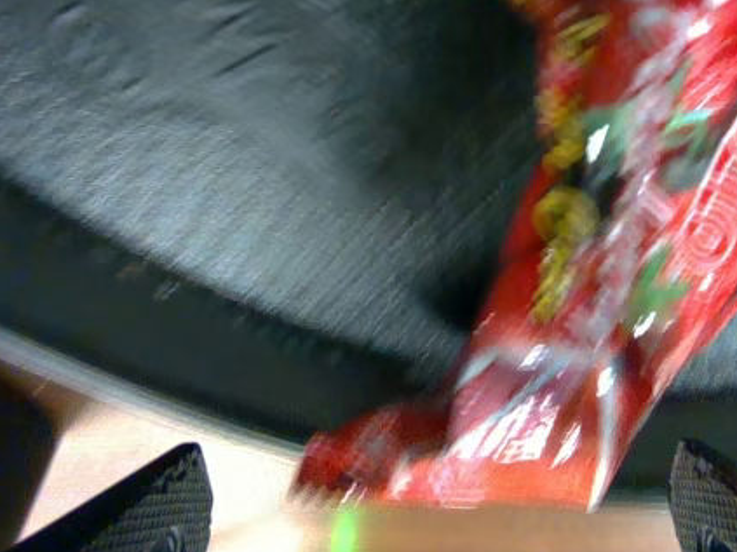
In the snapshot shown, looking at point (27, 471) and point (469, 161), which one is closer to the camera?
point (469, 161)

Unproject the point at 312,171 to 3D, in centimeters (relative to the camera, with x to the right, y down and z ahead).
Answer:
(-1.0, -2.0, 11.2)

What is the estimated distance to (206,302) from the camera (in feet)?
0.431

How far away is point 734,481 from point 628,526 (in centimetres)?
13.2

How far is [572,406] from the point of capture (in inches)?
3.30

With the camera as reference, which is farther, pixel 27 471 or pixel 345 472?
pixel 27 471

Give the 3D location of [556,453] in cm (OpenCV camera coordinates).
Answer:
(3.0, 2.9, 8.8)

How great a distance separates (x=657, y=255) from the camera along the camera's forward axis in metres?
0.072

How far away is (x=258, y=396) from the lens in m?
0.131

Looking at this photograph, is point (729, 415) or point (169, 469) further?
point (729, 415)

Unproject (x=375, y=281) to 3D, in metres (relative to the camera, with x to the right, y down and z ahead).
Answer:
(0.002, 0.001, 0.128)

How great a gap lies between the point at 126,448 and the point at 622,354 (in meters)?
0.170

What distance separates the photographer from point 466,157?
0.102 metres

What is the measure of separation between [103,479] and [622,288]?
0.201 m

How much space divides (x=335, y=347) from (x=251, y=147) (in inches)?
2.04

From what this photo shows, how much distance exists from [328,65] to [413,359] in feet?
0.243

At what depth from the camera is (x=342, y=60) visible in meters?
0.095

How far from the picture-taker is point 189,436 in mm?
182

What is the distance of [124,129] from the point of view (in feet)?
0.370

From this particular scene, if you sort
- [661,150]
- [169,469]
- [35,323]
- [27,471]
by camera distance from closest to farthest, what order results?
[661,150] → [169,469] → [35,323] → [27,471]

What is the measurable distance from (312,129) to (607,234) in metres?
0.058

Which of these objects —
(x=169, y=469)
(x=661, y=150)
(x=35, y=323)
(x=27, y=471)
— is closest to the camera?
(x=661, y=150)

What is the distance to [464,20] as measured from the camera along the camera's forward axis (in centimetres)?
8.6
